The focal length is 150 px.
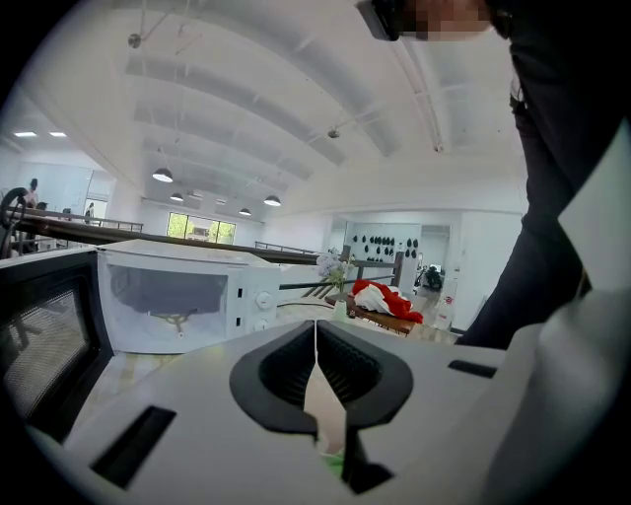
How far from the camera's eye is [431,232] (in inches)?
149.03

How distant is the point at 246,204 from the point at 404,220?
5900 mm

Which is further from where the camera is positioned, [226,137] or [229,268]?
[226,137]

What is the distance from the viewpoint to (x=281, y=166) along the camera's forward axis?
4136mm

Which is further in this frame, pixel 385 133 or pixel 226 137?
pixel 226 137

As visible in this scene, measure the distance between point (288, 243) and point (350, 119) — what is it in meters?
4.30

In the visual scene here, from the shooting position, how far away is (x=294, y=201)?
5.23 meters

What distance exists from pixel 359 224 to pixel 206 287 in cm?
542.9

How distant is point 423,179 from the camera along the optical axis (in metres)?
2.46

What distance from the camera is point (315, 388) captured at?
267 millimetres

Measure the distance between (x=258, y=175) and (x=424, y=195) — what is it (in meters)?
4.78

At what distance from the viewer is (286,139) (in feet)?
10.25

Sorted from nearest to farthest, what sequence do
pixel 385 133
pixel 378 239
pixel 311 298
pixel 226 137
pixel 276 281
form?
pixel 276 281 < pixel 311 298 < pixel 385 133 < pixel 226 137 < pixel 378 239

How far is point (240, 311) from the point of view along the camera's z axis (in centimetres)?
33.7

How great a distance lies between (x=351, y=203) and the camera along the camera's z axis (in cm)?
365.1

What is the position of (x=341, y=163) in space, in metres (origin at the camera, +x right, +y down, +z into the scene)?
(0.785, -2.435, 3.846)

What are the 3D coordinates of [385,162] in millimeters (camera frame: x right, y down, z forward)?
(1685, -2063, 3049)
